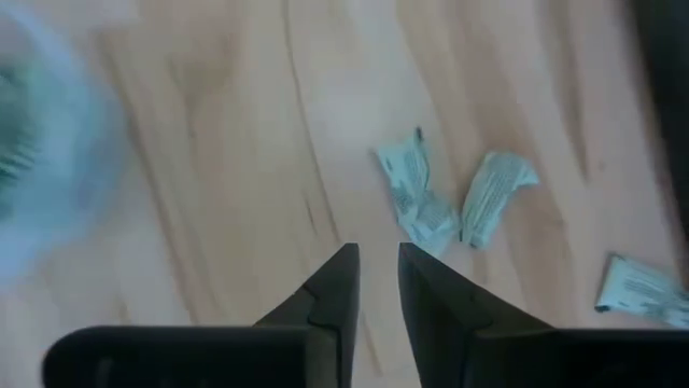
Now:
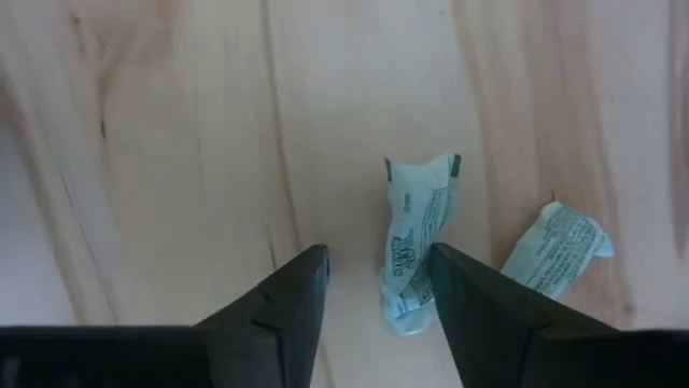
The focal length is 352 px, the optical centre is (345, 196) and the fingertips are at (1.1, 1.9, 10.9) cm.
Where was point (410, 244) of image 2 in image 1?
[404, 191]
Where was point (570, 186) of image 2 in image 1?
[499, 136]
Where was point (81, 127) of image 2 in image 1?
[177, 136]
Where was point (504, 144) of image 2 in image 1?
[450, 116]
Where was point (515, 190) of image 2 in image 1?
[462, 143]
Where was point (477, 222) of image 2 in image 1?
[442, 167]
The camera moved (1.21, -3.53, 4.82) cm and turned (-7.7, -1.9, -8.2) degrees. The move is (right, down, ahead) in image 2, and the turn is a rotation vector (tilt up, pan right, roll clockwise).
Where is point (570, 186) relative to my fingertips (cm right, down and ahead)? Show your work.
Match in image 1: (499, 136)
Lens distortion: small
With the camera's turn undone = (499, 136) rotated by (7.7, 1.9, 8.2) degrees = (529, 110)
Disparity in y = 110 - 186 = -76 px
Pixels from centre = 110 - 196 = -86 px
Depth = (focal length * move down - pixels from centre * move ahead) / disparity = (352 * (-3.53) - (-86) * 4.82) / (-76) = (-1242.56 - (-414.52)) / (-76) = -828.04 / (-76) = 10.9 cm
Right of the camera = (x - centre x) * depth / focal length = (570 - 345) * 10.9 / 352 = 7.0 cm
Down from the camera = (y - centre y) * depth / focal length = (186 - 196) * 10.9 / 352 = -0.3 cm
From the fingertips = (right, down, depth) - fingertips = (7.0, -0.3, 10.9) - (1.1, 1.9, 10.9) = (5.9, -2.2, 0.0) cm
Would the fingertips close on that exact spot? no
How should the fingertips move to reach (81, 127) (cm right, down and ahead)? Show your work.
Match in image 1: (177, 136)
Lens distortion: small
With the camera's turn undone = (177, 136) rotated by (7.7, 1.9, 8.2) degrees = (199, 64)
Disparity in x = 199 - 81 = 118 px
Pixels from centre = 199 - 345 = -146 px
Depth = (focal length * move right - pixels from centre * move ahead) / disparity = (352 * 1.21 - (-146) * 4.82) / 118 = (425.92 - (-703.72)) / 118 = 1129.64 / 118 = 9.6 cm
Right of the camera = (x - centre x) * depth / focal length = (81 - 345) * 9.6 / 352 = -7.2 cm
Down from the camera = (y - centre y) * depth / focal length = (127 - 196) * 9.6 / 352 = -1.9 cm
From the fingertips = (right, down, depth) - fingertips = (-7.2, -1.9, 9.6) - (1.1, 1.9, 10.9) = (-8.3, -3.8, -1.3) cm
Would the fingertips close on that exact spot? no
